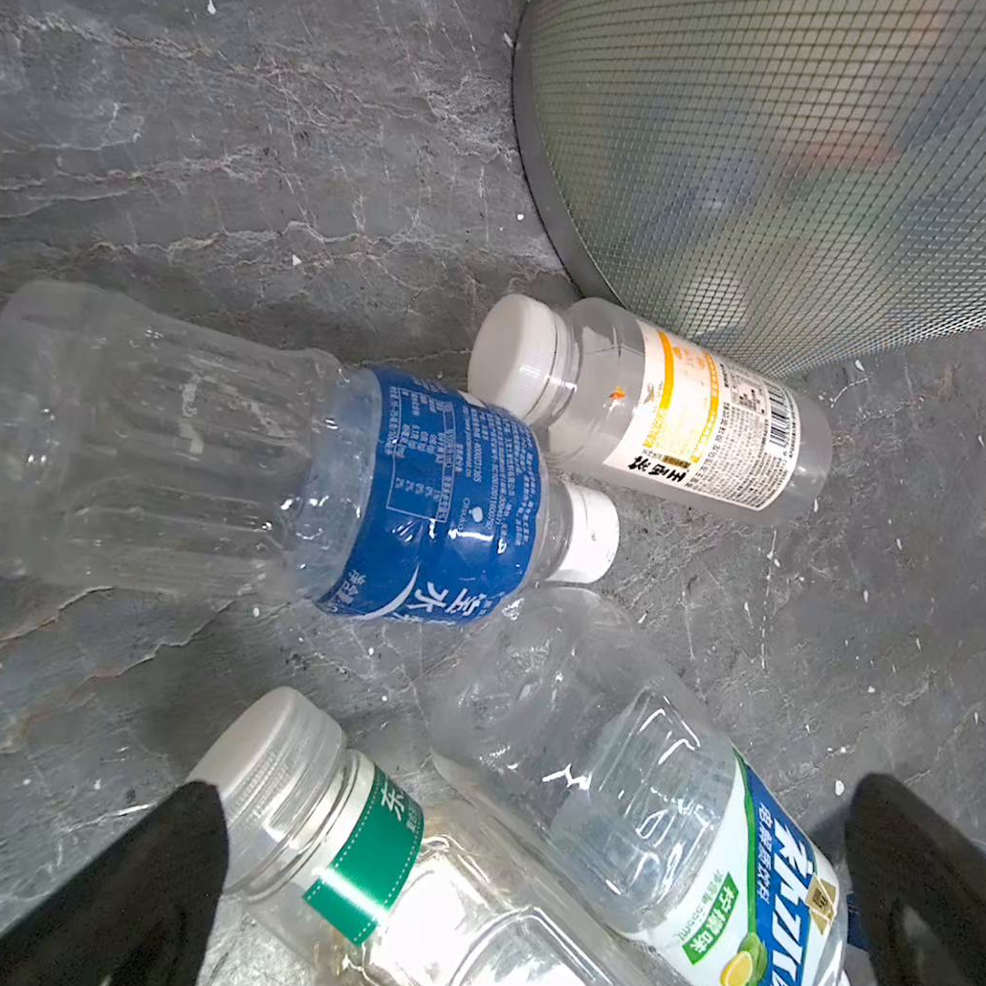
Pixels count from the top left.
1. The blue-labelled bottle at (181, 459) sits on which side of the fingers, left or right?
left
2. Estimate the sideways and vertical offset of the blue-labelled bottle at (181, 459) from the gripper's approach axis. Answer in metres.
left 0.070, then up 0.029
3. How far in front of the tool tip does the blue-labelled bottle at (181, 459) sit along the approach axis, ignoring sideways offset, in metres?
0.054
